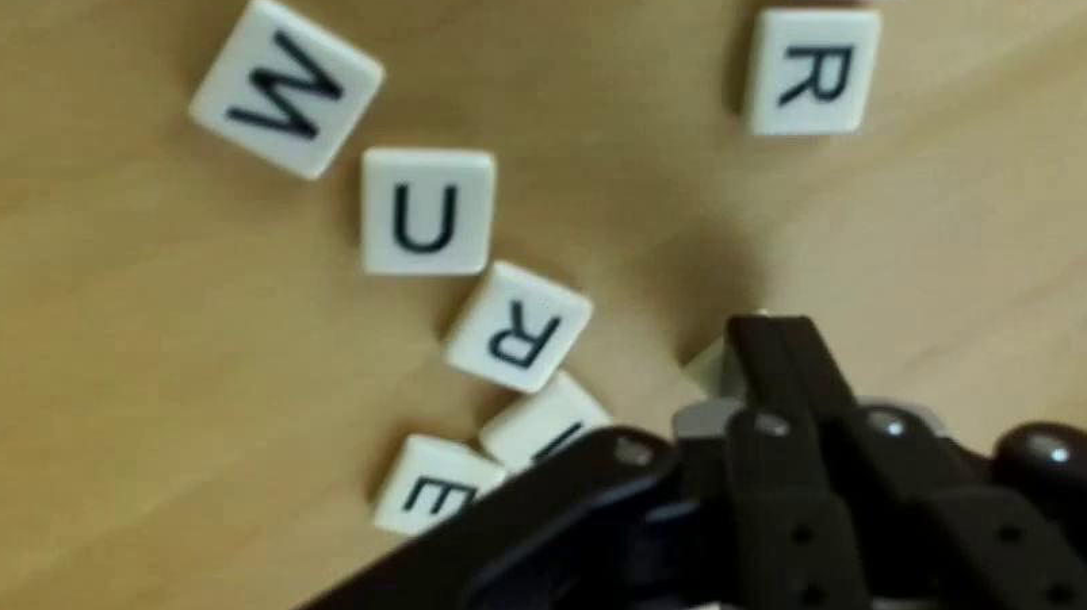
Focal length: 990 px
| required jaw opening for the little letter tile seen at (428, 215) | 2 cm |
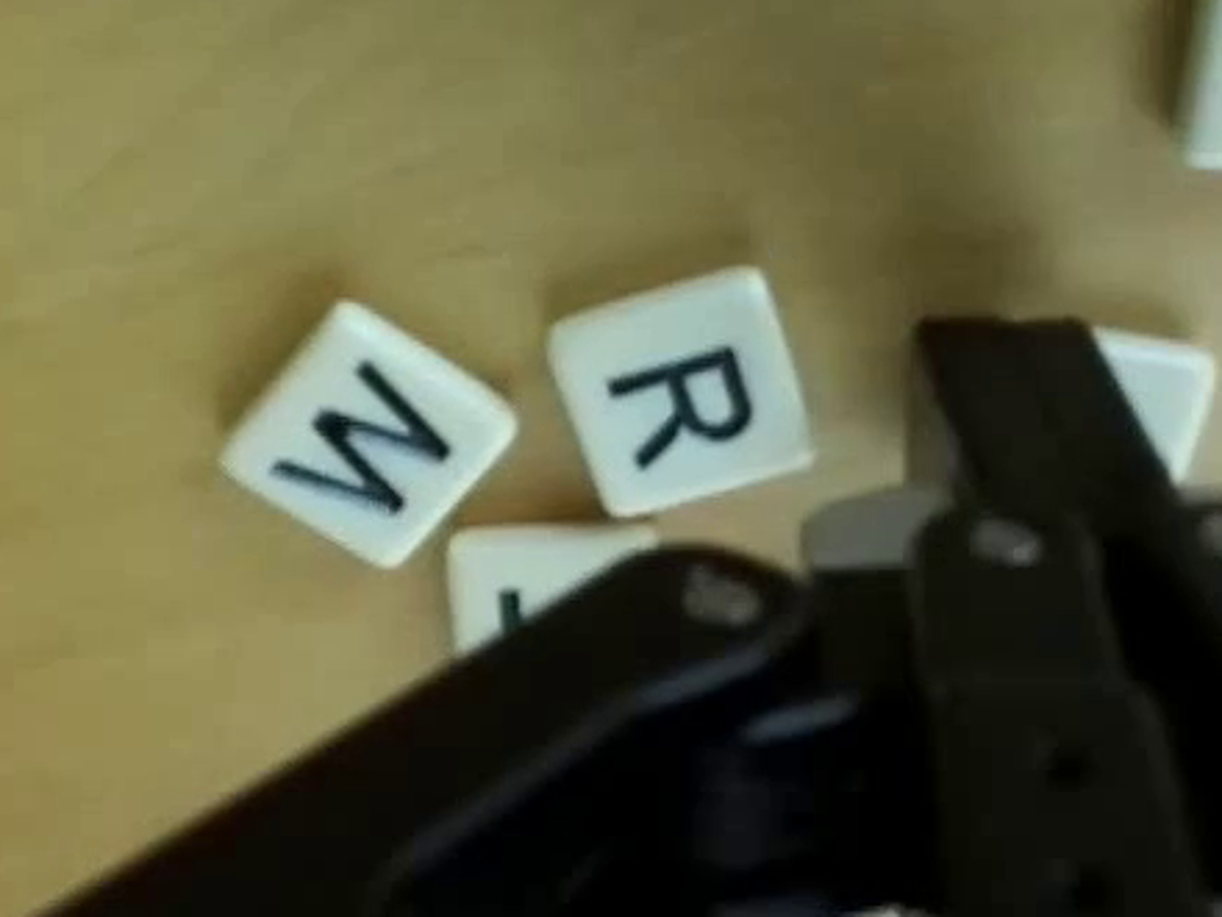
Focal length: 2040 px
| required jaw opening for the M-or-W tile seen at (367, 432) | 2 cm |
